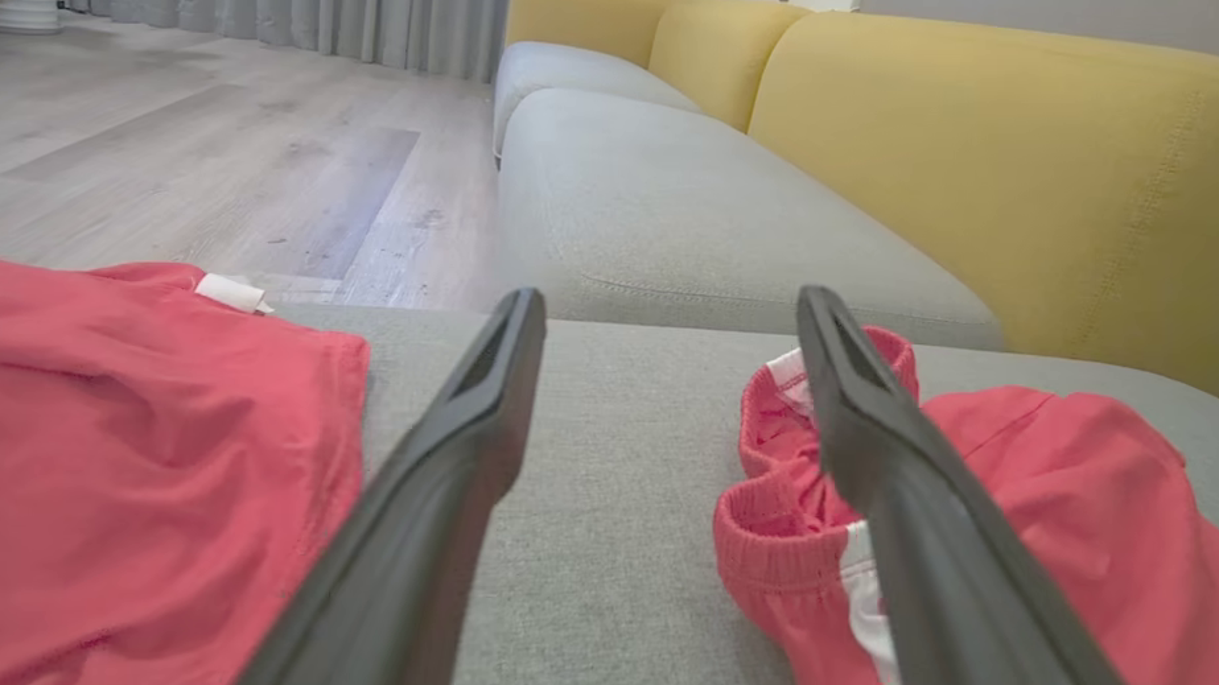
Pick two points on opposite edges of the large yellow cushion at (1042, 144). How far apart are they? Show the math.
Real size ≈ 39.7 cm
Opposite edges: (1003, 327), (1066, 37)
Size in the image = sqrt((1066 - 1003)^2 + (327 - 37)^2) = 297 px
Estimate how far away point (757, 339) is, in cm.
47.9
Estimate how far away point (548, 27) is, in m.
2.693
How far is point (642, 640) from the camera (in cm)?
21.1
